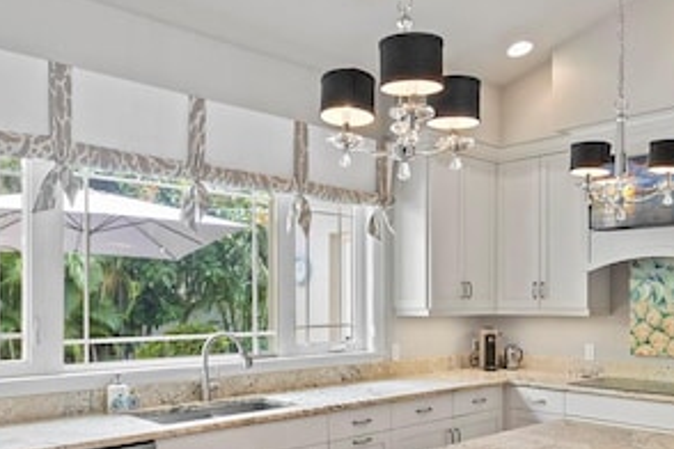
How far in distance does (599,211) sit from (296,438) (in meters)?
2.40

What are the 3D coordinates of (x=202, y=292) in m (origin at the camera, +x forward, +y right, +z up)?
(3.98, -0.75, -0.39)

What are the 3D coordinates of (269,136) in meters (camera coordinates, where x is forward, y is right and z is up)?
(4.04, -0.37, 0.50)

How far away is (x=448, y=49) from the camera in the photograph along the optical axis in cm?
471

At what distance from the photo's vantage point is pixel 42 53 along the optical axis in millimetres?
3330

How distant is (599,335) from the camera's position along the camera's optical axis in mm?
4762

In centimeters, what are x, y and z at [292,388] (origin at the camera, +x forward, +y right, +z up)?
(412, -26, -98)

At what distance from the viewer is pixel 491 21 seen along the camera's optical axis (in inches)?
175

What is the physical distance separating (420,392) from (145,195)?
1.89 m

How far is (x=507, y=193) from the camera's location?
5089 mm

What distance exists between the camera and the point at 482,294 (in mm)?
4969

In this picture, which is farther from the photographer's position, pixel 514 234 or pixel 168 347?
pixel 514 234

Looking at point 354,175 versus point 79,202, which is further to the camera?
point 354,175

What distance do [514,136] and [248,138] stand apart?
7.46 feet

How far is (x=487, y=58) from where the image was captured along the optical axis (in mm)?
4875

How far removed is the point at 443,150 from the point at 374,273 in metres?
2.57

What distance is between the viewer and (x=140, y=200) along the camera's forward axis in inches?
147

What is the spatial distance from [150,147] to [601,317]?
320cm

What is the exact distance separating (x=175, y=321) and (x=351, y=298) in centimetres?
133

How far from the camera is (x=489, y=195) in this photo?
5.10 meters
